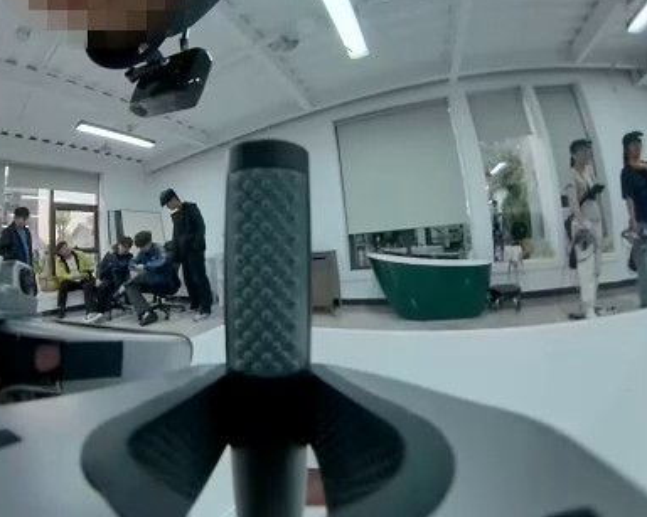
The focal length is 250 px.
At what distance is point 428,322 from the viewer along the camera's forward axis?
2458mm

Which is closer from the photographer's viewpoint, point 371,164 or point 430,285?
point 430,285

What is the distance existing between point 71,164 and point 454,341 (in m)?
5.311

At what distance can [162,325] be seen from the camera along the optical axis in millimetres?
2603

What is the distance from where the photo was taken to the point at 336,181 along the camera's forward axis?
331.7 cm

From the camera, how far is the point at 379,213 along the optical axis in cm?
324.5

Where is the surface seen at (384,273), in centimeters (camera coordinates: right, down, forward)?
(61.5, 15.3, 256.2)

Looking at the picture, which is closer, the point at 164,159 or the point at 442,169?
the point at 442,169

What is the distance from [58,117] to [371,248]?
15.128 feet

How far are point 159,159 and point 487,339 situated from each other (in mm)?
5348

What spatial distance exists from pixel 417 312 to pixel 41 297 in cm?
506.8

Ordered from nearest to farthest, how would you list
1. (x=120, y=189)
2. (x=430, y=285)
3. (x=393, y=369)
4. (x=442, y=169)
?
(x=393, y=369), (x=430, y=285), (x=442, y=169), (x=120, y=189)

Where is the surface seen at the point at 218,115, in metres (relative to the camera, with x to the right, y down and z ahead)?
(-1.457, -2.067, 3.087)

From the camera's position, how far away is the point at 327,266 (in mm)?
2826

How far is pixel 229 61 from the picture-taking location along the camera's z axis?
2064mm

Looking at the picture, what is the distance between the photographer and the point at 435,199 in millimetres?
3037

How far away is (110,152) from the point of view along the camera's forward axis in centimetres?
330.5

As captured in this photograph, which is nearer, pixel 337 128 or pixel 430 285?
pixel 430 285

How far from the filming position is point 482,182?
9.104 ft

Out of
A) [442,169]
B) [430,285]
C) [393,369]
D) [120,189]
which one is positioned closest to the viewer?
[393,369]

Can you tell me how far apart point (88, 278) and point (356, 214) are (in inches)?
153.44

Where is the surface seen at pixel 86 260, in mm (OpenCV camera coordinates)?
(-3613, 95, 2888)

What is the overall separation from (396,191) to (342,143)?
961mm
